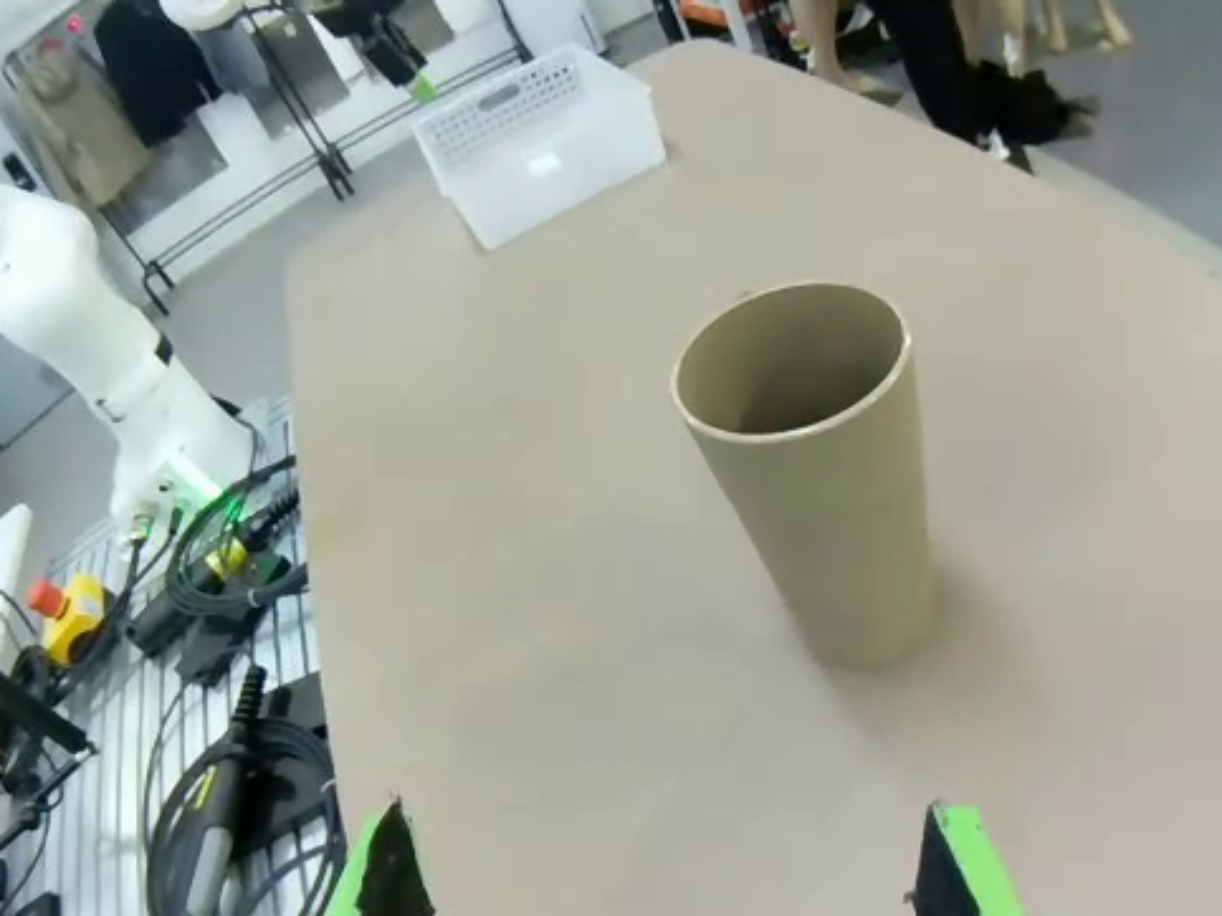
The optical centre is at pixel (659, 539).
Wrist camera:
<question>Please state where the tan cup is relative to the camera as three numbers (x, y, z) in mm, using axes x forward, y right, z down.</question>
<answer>(366, 54, -69)</answer>
